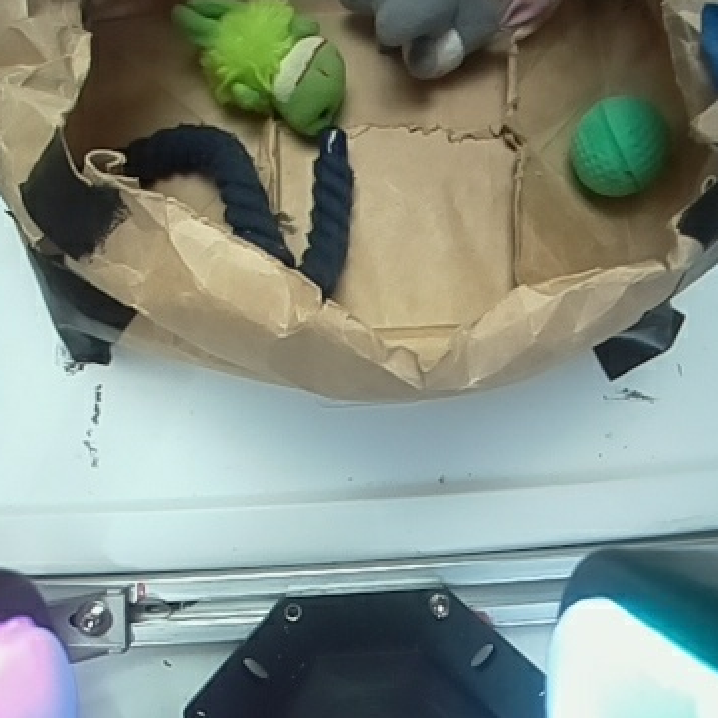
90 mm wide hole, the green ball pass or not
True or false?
True.
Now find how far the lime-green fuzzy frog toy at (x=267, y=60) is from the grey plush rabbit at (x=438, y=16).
Around 72 mm.
